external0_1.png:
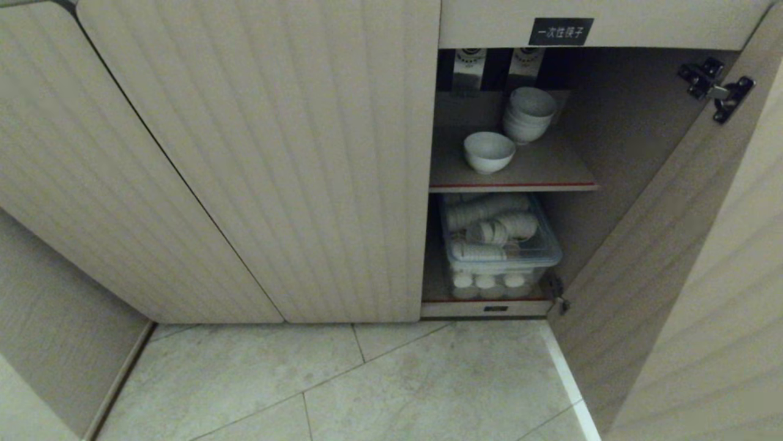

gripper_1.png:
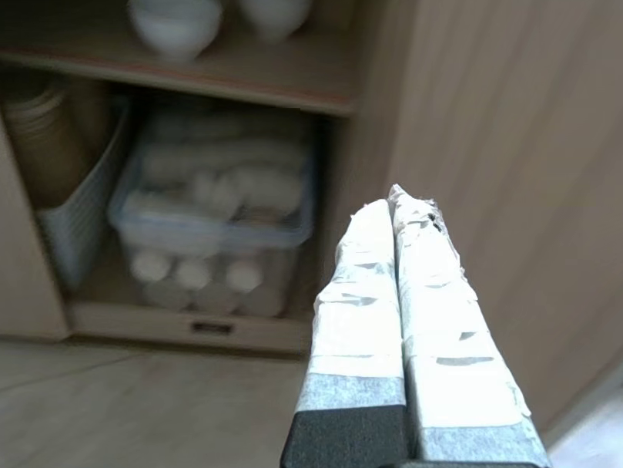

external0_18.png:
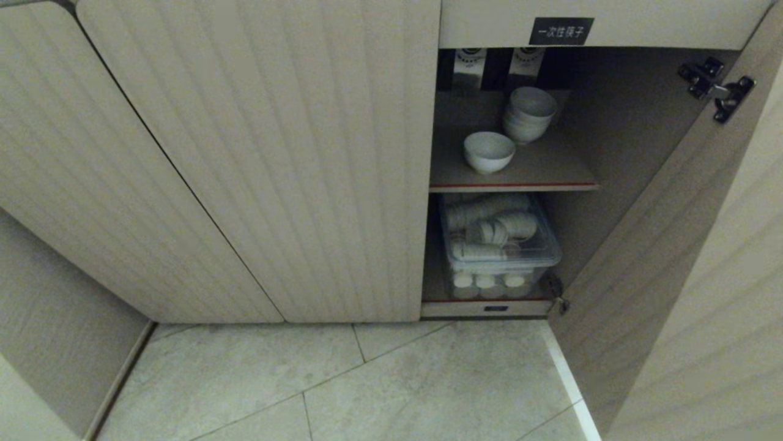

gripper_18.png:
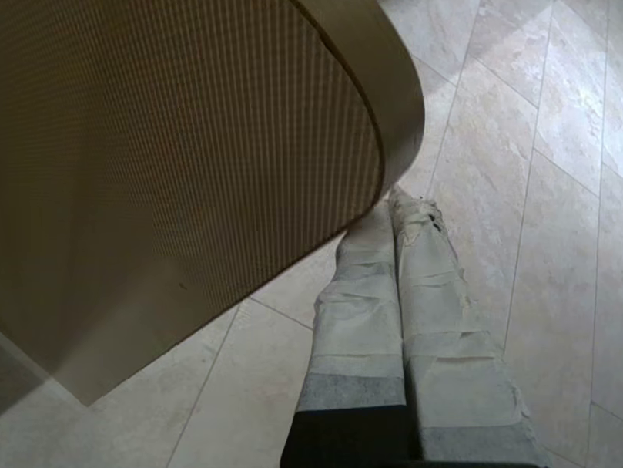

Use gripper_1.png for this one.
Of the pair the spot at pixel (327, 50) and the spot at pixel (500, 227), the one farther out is the spot at pixel (327, 50).
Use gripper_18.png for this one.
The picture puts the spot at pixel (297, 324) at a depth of 1.036 m.
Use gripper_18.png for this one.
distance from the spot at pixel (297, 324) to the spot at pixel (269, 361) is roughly 0.098 m
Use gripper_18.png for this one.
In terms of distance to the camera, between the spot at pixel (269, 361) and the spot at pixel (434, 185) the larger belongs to the spot at pixel (434, 185).
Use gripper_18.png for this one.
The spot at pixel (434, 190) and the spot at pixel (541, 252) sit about 0.359 m from each other.
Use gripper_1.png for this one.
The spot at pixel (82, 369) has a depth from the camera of 0.919 m.
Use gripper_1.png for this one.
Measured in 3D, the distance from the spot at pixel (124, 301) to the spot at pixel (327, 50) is 0.566 m.
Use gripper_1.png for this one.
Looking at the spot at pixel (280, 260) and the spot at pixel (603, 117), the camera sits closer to the spot at pixel (603, 117).
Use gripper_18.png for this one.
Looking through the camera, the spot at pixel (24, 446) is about 0.792 m away.
